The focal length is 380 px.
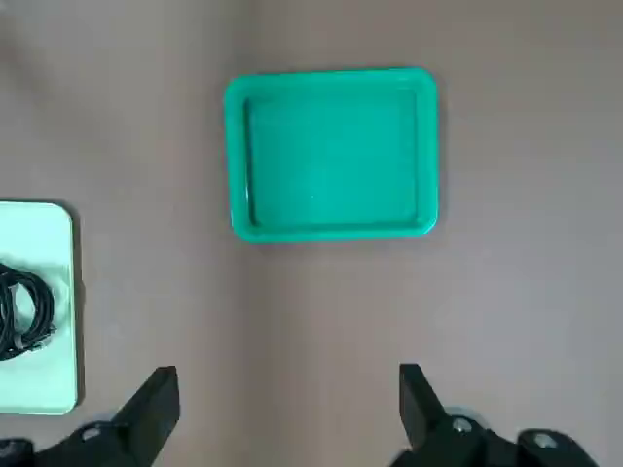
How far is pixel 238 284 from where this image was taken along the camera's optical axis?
2.126 feet

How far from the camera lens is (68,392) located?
0.675 m

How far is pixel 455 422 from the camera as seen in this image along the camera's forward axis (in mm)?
100

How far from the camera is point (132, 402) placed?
111 millimetres

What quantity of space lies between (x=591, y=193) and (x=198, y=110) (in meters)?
0.663

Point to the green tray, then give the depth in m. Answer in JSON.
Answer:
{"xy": [331, 154], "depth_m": 0.622}

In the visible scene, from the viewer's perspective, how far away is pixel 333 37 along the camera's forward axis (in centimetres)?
60.3

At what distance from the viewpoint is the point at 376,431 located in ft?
2.187

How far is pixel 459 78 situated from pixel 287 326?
1.642 ft

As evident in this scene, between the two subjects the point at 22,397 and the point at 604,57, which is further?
the point at 22,397

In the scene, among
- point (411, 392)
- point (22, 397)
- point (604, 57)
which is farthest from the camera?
point (22, 397)

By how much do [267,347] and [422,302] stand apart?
0.919ft

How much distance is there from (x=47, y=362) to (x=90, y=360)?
7.7 centimetres

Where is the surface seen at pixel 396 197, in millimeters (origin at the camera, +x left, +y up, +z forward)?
(-139, 62, 626)

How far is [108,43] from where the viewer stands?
614 millimetres

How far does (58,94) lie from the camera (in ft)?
2.047

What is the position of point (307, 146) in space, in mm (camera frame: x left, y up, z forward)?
(9, 146, 621)

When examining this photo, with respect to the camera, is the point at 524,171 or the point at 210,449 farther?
the point at 210,449
